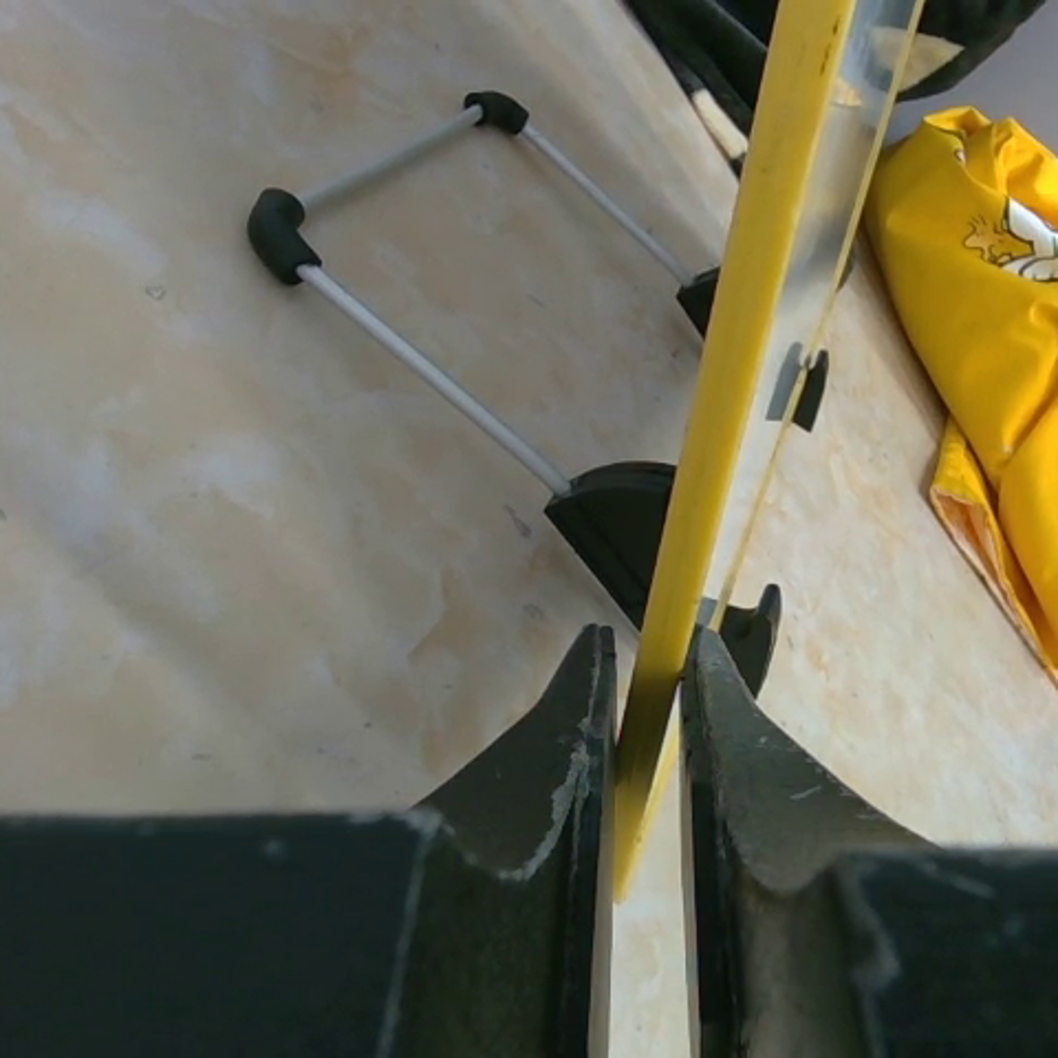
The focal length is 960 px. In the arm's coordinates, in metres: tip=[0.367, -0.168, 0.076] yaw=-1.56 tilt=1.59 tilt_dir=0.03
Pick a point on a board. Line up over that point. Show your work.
Board: pixel (836, 67)
Where the gripper would land: (419, 797)
Offset right in the picture ≈ -0.045 m (as if seen from straight overhead; perspective puts the point's pixel right of the landing spot)
Offset up in the picture ≈ 0.005 m
Picture right, in the arm's axes = (cos(yaw), sin(yaw)) = (cos(-1.56), sin(-1.56)) = (0.011, -1.000)
Picture up, in the arm's axes = (-sin(yaw), cos(yaw)) = (1.000, 0.011)
Move = offset right * picture right + offset up * picture up = -0.045 * (0.011, -1.000) + 0.005 * (1.000, 0.011) = (0.005, 0.045) m
Goal = tip + move = (0.367, -0.168) + (0.005, 0.045) = (0.372, -0.123) m
Distance to move = sqrt(0.005^2 + 0.045^2) = 0.045 m
Lined up to begin with (within 0.02 m)? 0.045 >= 0.02, so no
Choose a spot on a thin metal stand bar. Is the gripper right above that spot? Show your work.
Thin metal stand bar: pixel (311, 274)
Where the gripper would land: (419, 797)
Offset right in the picture ≈ -0.057 m
Offset up in the picture ≈ 0.114 m
Picture right, in the arm's axes = (cos(yaw), sin(yaw)) = (cos(-1.56), sin(-1.56)) = (0.011, -1.000)
Picture up, in the arm's axes = (-sin(yaw), cos(yaw)) = (1.000, 0.011)
Move = offset right * picture right + offset up * picture up = -0.057 * (0.011, -1.000) + 0.114 * (1.000, 0.011) = (0.113, 0.058) m
Goal = tip + move = (0.367, -0.168) + (0.113, 0.058) = (0.480, -0.110) m
Distance to move = sqrt(0.113^2 + 0.058^2) = 0.127 m
Lined up (within 0.02 m)? 0.127 >= 0.02, so no
